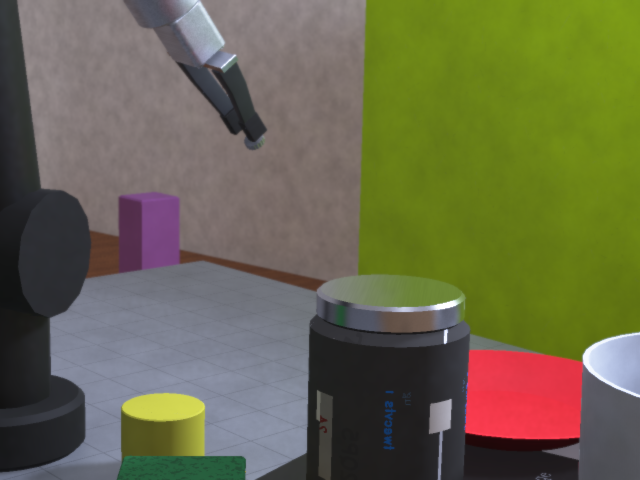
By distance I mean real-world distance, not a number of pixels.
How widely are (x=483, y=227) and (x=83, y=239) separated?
723 mm

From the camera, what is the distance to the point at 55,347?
0.996 meters

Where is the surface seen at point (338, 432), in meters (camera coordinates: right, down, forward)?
(0.010, 0.103, 0.622)

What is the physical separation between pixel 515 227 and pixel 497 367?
46.4 cm

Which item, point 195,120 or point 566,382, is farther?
point 195,120

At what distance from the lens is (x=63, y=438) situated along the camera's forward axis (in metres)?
0.741

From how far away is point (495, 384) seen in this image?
0.899 meters

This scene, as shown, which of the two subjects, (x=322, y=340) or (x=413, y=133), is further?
(x=413, y=133)

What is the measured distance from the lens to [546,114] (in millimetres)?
1305

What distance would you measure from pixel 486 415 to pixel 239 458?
24.0 centimetres

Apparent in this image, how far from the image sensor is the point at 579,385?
88.0cm

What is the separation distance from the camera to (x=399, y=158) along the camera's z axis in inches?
58.27

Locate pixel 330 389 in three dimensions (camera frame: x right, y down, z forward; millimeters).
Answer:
(6, 80, 622)

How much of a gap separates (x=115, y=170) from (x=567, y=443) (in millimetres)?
4414

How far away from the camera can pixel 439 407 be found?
0.618 meters

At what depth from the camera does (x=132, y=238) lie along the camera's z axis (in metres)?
2.729
